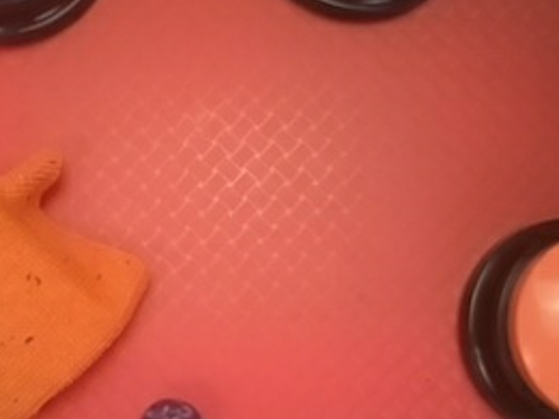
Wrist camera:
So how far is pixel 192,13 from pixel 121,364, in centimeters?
14.8
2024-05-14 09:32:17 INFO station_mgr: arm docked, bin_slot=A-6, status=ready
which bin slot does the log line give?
A-6
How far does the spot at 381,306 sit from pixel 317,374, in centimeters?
3.9
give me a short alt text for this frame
A reddish woven-textured surface with orange fabric at the left, black-rimmed round objects at the edges and a small purple item at the bottom.
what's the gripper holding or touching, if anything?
nothing that can be seen
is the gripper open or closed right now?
can't tell, no jaws clearly visible
